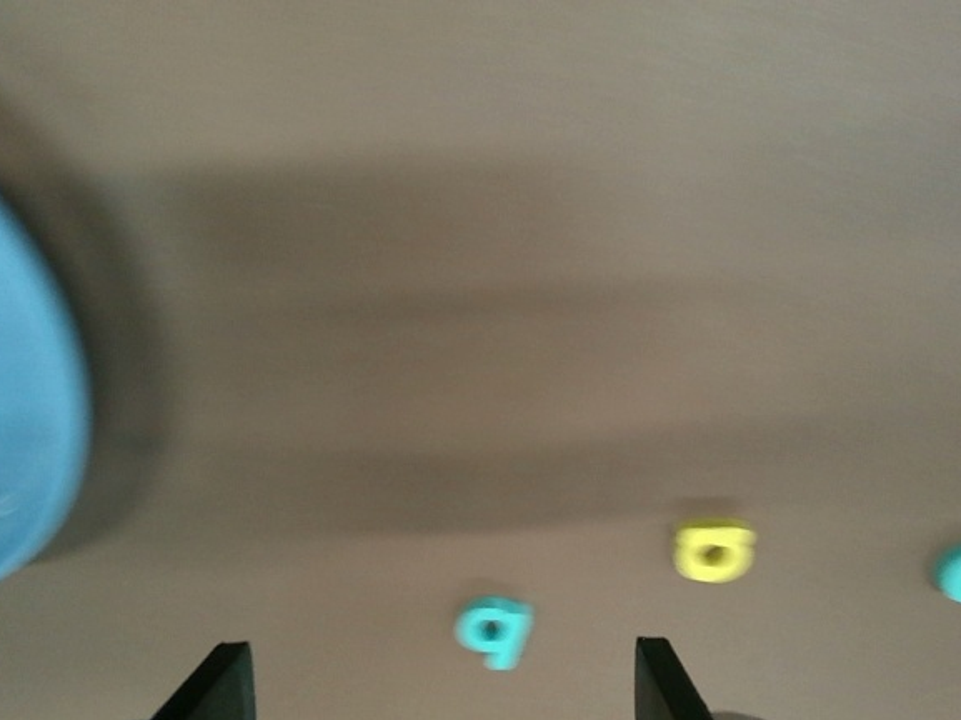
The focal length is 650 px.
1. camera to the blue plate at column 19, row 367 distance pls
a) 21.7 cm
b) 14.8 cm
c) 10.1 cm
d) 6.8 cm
a
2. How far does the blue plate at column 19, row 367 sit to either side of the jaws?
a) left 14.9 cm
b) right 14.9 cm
a
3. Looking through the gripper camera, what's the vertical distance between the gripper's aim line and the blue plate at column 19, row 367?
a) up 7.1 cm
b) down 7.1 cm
a
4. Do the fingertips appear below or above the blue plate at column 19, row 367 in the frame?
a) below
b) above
a
